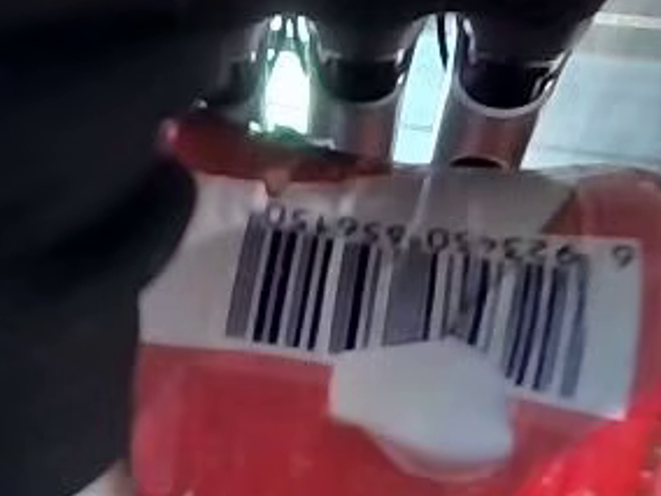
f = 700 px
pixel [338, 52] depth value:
14.3 cm
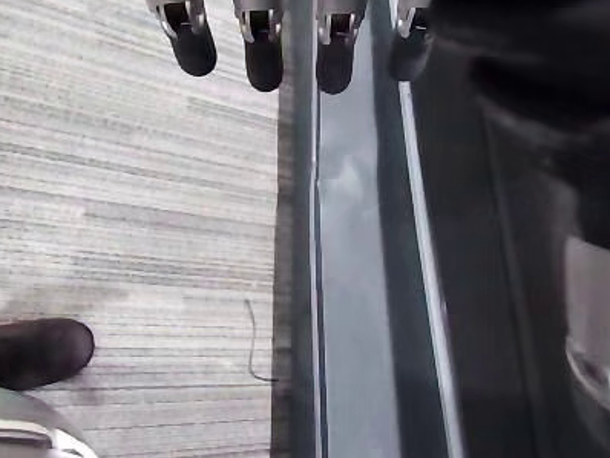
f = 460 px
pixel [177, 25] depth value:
13.3 cm
